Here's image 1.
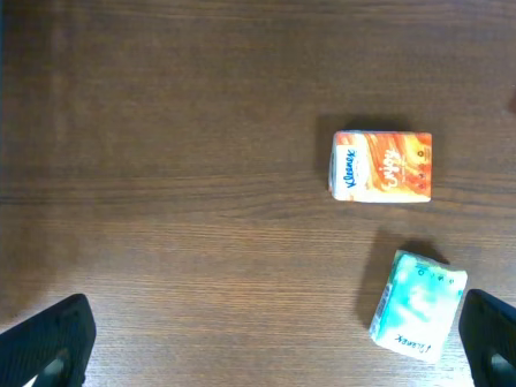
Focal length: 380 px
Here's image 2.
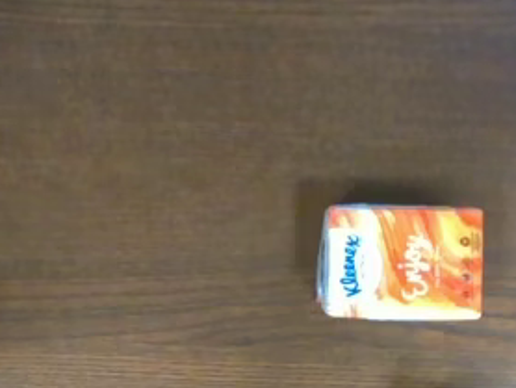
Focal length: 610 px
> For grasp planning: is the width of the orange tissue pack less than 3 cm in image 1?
Nope.
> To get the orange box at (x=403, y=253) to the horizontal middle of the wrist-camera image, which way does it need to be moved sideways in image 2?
Left.
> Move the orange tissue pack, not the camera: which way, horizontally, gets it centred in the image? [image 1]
Left.
